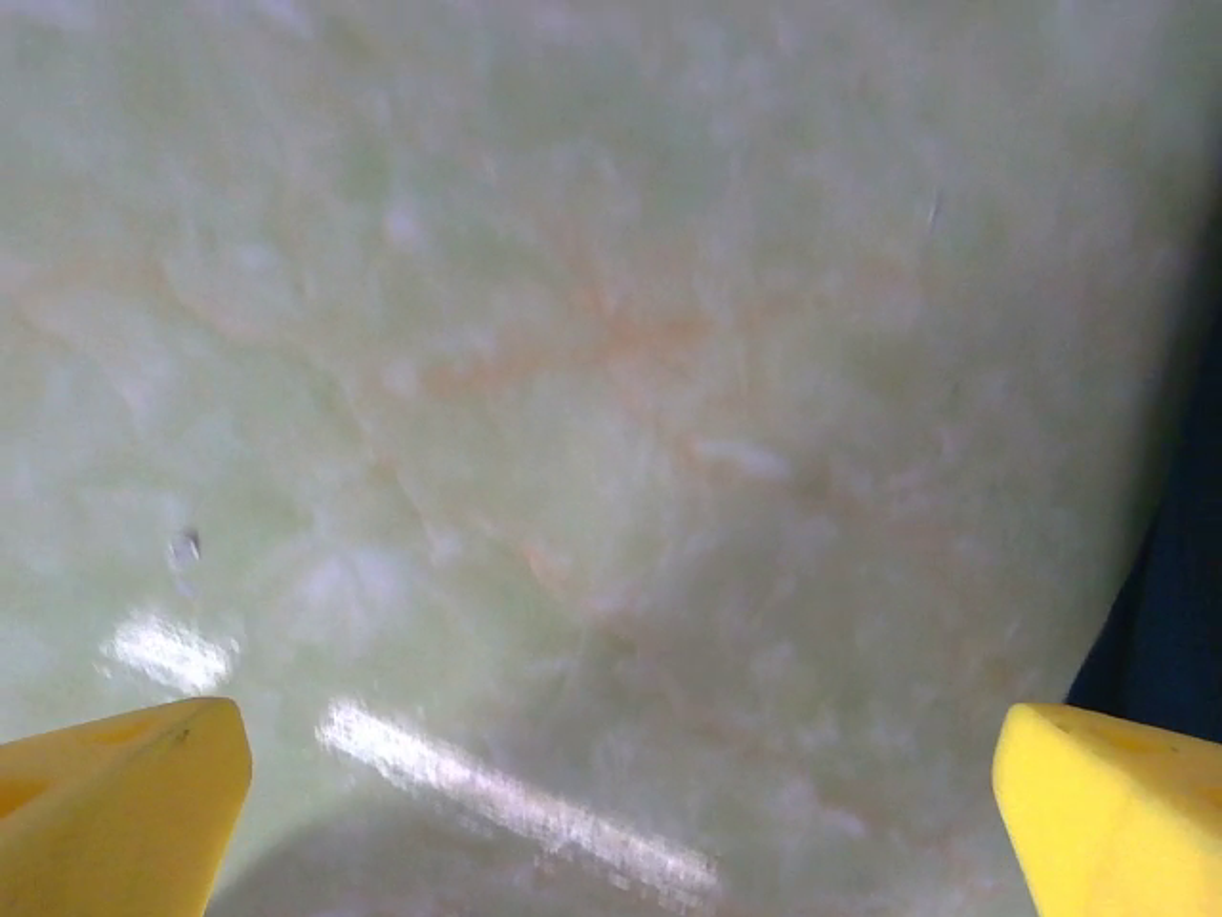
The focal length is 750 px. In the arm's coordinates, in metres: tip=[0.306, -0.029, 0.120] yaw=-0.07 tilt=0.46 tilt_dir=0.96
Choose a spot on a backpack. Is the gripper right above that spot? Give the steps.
Backpack: at (1175, 612)
Where the gripper would land: (522, 523)
Gap right in the picture ~ 0.194 m
Gap up in the picture ~ -0.032 m
Picture right, in the arm's axes = (cos(yaw), sin(yaw)) = (cos(-0.07), sin(-0.07)) = (0.998, -0.070)
Picture up, in the arm's axes = (-sin(yaw), cos(yaw)) = (0.070, 0.998)
Move = gap right * picture right + gap up * picture up = 0.194 * (0.998, -0.070) + (-0.032) * (0.070, 0.998) = (0.191, -0.046) m
New position = tip + move = (0.306, -0.029) + (0.191, -0.046) = (0.497, -0.075) m
Length of the move = sqrt(0.191**2 + (-0.046)**2) = 0.196 m
Lined up (within 0.02 m)? 0.196 >= 0.02, so no
